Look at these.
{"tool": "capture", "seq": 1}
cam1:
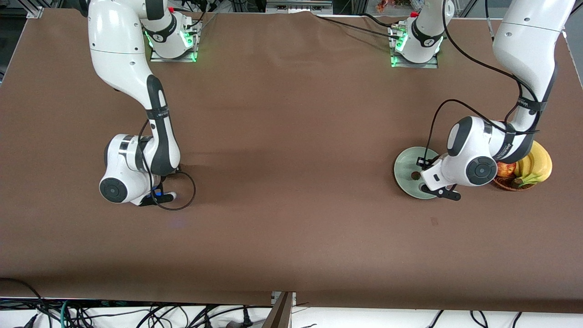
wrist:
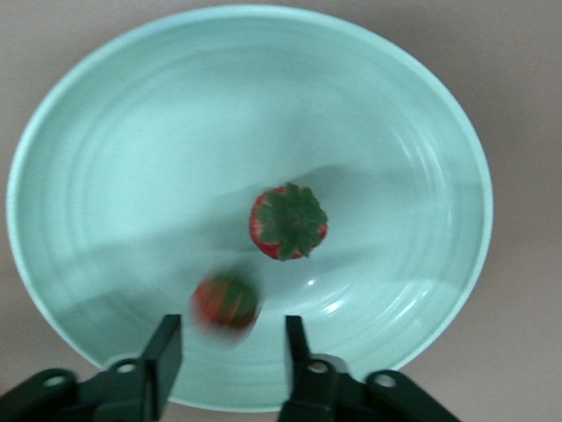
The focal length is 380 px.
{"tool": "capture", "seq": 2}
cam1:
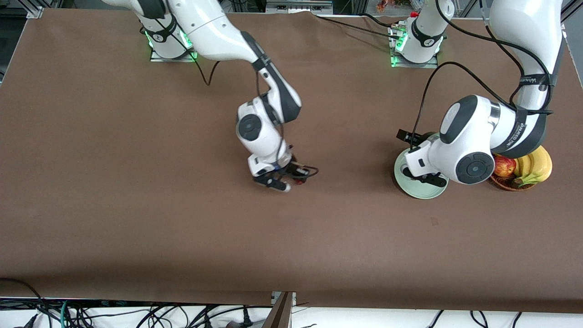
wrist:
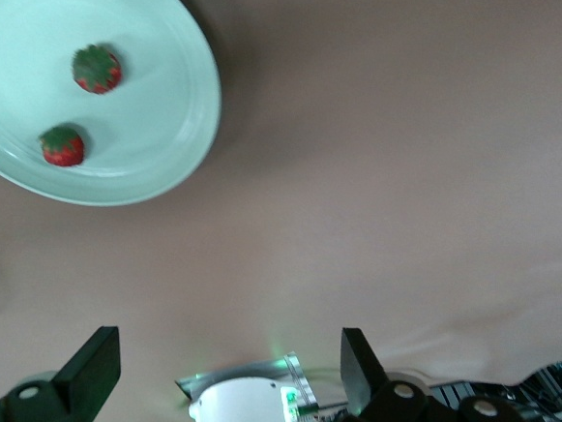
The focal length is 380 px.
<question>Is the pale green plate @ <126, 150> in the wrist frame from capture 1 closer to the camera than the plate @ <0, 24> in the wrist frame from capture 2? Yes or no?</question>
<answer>yes</answer>
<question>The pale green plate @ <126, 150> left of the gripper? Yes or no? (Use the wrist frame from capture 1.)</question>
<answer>yes</answer>
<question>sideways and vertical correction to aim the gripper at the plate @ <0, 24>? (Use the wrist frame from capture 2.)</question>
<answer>left by 159 millimeters, up by 167 millimeters</answer>
